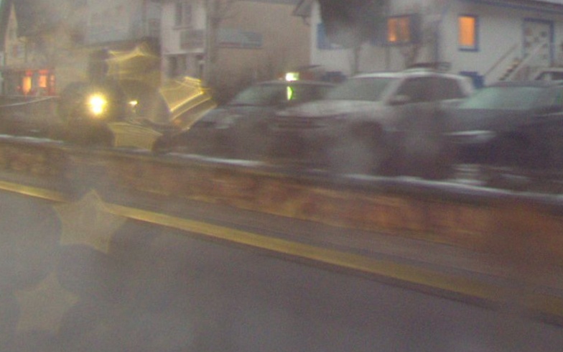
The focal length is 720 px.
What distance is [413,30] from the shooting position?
81.7 feet

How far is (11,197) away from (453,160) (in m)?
6.60

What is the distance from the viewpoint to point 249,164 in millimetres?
8084

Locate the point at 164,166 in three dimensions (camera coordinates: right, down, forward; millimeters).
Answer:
(-1376, -135, 8991)

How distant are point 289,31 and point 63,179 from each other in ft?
100

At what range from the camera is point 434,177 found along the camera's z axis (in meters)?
6.66

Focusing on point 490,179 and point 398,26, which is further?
point 398,26

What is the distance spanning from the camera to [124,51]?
4619 cm

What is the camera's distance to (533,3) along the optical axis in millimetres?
29060

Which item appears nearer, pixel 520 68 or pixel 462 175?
pixel 462 175

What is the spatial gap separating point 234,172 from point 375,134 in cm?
163

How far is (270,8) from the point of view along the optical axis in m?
39.7

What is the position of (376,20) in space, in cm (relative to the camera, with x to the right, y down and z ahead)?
(365, -582, 2715)

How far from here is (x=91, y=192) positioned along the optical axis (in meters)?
10.2

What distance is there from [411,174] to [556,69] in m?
27.0

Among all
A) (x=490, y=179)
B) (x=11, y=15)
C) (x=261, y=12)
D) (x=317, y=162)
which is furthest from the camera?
(x=11, y=15)

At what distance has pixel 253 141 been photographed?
8.98 m

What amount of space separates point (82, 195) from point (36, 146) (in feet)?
6.86

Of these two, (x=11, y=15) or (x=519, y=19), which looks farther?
(x=11, y=15)

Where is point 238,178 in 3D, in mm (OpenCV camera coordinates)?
(-437, 14, 7917)

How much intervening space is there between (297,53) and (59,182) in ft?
101

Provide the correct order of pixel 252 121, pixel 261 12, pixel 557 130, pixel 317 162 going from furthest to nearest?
1. pixel 261 12
2. pixel 252 121
3. pixel 317 162
4. pixel 557 130

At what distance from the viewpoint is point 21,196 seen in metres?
10.6
